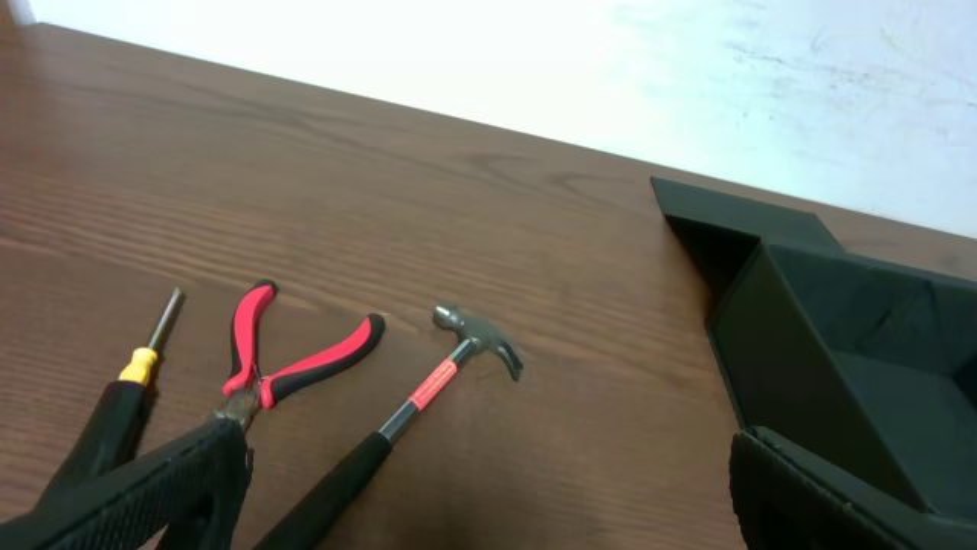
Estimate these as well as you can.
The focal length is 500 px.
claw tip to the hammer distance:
150 mm
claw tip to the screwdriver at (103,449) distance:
191 mm
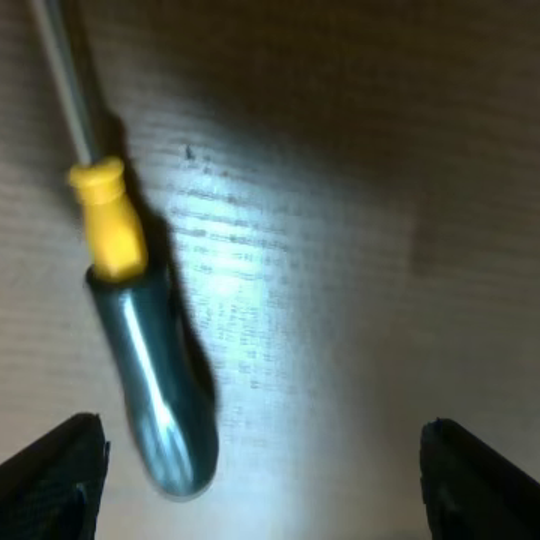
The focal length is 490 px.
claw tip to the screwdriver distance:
38 mm
